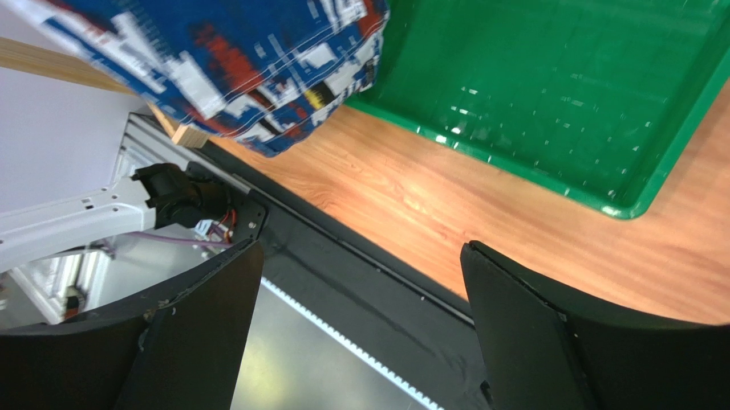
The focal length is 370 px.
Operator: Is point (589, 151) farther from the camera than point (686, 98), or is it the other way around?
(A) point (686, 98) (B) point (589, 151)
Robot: B
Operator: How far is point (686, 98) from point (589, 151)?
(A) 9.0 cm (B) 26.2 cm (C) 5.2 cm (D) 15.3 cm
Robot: A
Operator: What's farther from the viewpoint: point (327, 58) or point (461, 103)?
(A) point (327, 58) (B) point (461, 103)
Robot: B
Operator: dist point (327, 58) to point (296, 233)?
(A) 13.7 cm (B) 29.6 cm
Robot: B
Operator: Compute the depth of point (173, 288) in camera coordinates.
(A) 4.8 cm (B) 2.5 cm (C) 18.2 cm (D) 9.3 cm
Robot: D
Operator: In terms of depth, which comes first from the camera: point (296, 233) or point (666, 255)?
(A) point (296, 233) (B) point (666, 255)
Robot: B
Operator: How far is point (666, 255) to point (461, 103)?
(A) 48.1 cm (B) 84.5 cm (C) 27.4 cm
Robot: C
